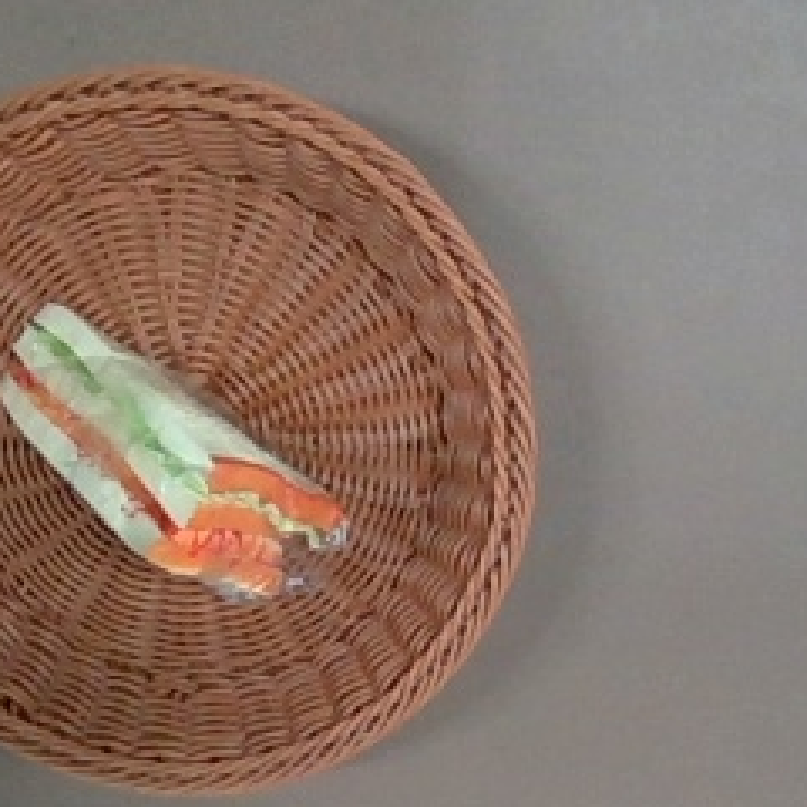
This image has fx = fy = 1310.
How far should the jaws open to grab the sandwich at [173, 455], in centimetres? 6.2 cm wide.
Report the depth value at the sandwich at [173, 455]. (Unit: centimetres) Approximately 49.5 cm.
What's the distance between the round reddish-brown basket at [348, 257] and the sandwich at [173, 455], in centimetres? I'd say 11.4 cm.
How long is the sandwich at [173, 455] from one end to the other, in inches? I'd guess 5.7 in.
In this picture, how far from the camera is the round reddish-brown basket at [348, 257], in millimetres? Depth: 535 mm.
